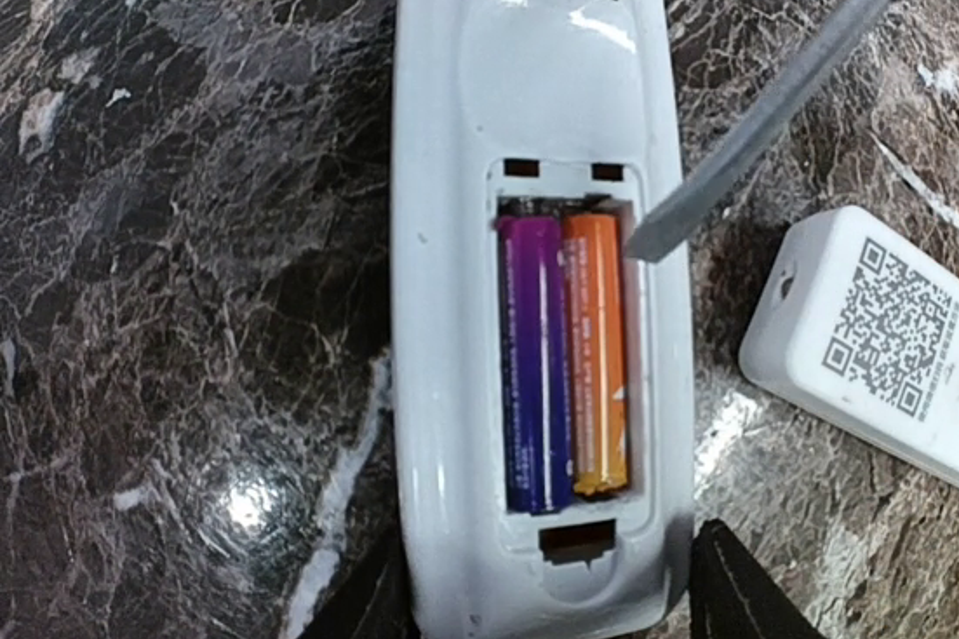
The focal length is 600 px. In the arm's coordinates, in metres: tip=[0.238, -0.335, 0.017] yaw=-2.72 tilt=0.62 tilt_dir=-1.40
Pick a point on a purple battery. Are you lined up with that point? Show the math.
Purple battery: pixel (535, 366)
Going straight down, the gripper lands at: (556, 553)
Error right in the image ≈ -0.005 m
Error up in the image ≈ 0.033 m
Image right, in the arm's axes = (cos(yaw), sin(yaw)) = (cos(-2.72), sin(-2.72)) = (-0.912, -0.409)
Image up, in the arm's axes = (-sin(yaw), cos(yaw)) = (0.409, -0.912)
Move = error right * image right + error up * image up = -0.005 * (-0.912, -0.409) + 0.033 * (0.409, -0.912) = (0.018, -0.028) m
New position = tip + move = (0.238, -0.335) + (0.018, -0.028) = (0.256, -0.363) m
Length of the move = sqrt(0.018^2 + (-0.028)^2) = 0.033 m
Lined up (within 0.02 m)? 0.033 >= 0.02, so no
